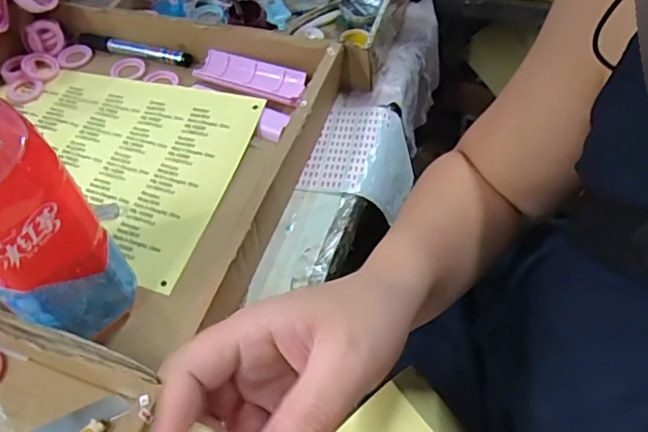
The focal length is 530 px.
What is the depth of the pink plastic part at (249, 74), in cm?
52.5
